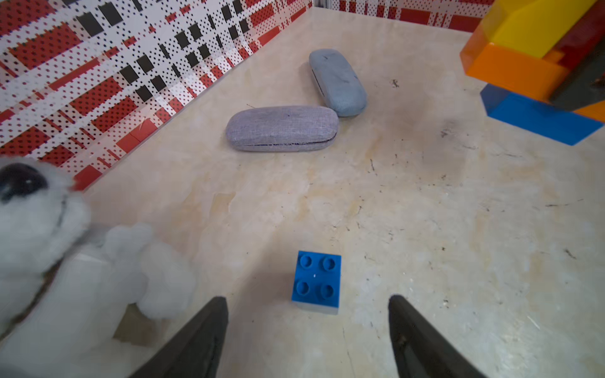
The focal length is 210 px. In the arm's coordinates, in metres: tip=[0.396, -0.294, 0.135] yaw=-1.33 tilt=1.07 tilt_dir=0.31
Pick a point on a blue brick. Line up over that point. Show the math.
Blue brick: pixel (317, 279)
Spot straight below the gripper: (323, 324)
Error right in the image: about 0.002 m
Error up in the image: about 0.020 m
Image right, in the arm's axes = (cos(yaw), sin(yaw)) = (cos(-1.33), sin(-1.33)) = (0.238, -0.971)
Image up, in the arm's axes = (-sin(yaw), cos(yaw)) = (0.971, 0.238)
Move = error right * image right + error up * image up = 0.002 * (0.238, -0.971) + 0.020 * (0.971, 0.238) = (0.020, 0.003) m
Target = tip + move = (0.396, -0.294) + (0.020, 0.003) = (0.416, -0.291) m
Length of the move = sqrt(0.020^2 + 0.003^2) = 0.02022 m
Already lined up (within 0.02 m)? 0.02022 >= 0.02, so no
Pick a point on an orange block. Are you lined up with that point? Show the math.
Orange block: pixel (523, 65)
Spot straight below the gripper: (323, 324)
Error right in the image: about 0.137 m
Error up in the image: about 0.116 m
Image right, in the arm's axes = (cos(yaw), sin(yaw)) = (cos(-1.33), sin(-1.33)) = (0.238, -0.971)
Image up, in the arm's axes = (-sin(yaw), cos(yaw)) = (0.971, 0.238)
Move = error right * image right + error up * image up = 0.137 * (0.238, -0.971) + 0.116 * (0.971, 0.238) = (0.145, -0.105) m
Target = tip + move = (0.396, -0.294) + (0.145, -0.105) = (0.541, -0.399) m
Length of the move = sqrt(0.145^2 + (-0.105)^2) = 0.179 m
Lined up (within 0.02 m)? 0.179 >= 0.02, so no
